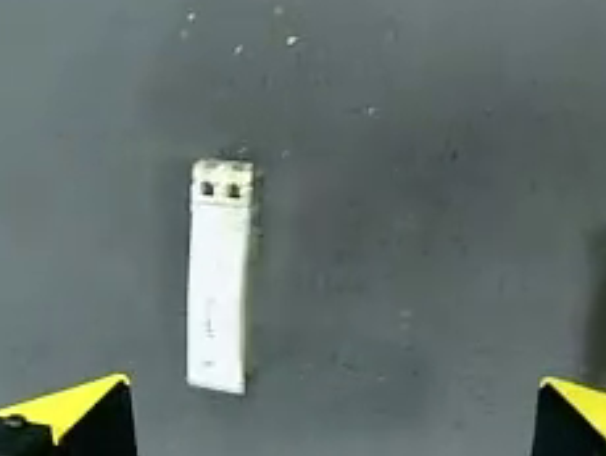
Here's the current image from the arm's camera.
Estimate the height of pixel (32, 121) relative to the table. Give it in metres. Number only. 0.000
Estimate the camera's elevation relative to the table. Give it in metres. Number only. 0.132
